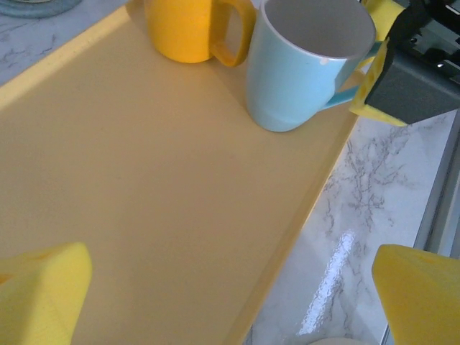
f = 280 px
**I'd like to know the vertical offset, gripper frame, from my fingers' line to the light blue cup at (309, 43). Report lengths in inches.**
Just 2.0 in up.

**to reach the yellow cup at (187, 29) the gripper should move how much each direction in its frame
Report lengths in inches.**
1.6 in to the left, 2.4 in up and 8.0 in forward from the fingertips.

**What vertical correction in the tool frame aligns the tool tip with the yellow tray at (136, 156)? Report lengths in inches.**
For the arm to point straight at the yellow tray at (136, 156), its up/down shift in the gripper's frame is 1.3 in down.

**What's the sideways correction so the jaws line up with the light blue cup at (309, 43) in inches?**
About 2.4 in to the right, I think.

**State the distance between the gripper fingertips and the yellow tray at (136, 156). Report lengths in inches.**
6.6 in in a straight line.

